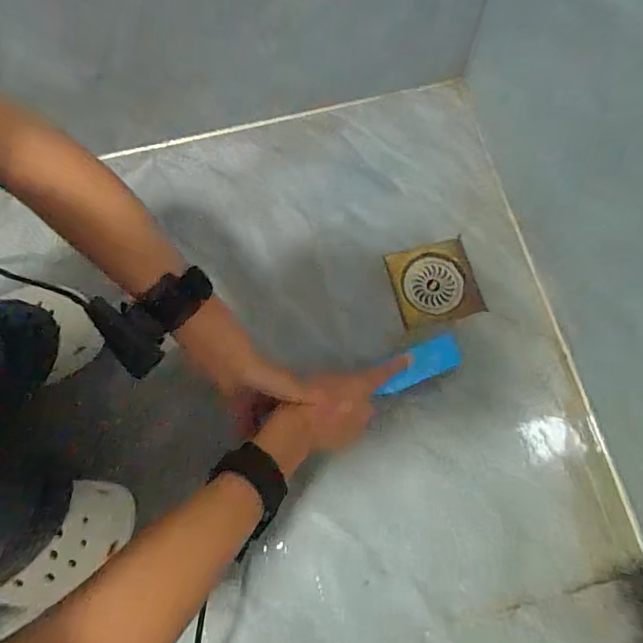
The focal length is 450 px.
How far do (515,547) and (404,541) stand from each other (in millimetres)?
112

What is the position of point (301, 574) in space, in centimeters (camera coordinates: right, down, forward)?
(-2.0, 25.8, 46.4)

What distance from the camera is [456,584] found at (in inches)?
18.08

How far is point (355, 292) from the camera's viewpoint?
1.810 feet

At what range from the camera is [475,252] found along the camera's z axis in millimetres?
568

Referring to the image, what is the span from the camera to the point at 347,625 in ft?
1.49

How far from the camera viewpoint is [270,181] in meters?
0.59

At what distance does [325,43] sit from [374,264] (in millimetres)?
263

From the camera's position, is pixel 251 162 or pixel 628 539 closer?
pixel 628 539

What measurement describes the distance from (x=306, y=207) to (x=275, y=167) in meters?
0.07

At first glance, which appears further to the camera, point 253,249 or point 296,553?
point 253,249

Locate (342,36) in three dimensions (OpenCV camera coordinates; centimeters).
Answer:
(2.5, -33.2, 52.4)

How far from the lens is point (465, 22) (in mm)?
543

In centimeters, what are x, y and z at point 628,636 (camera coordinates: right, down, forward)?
(29.5, 30.2, 43.3)

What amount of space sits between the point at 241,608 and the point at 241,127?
0.56 metres

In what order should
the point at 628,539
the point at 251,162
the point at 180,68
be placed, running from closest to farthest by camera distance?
the point at 628,539
the point at 180,68
the point at 251,162

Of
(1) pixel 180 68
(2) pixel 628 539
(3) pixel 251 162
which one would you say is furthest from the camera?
(3) pixel 251 162

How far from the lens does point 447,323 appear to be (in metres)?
0.54

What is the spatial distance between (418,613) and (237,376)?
305 mm

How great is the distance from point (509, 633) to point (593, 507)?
150 millimetres

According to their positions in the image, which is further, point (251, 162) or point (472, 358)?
point (251, 162)

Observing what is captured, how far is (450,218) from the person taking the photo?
0.58m

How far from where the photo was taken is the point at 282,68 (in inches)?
21.38
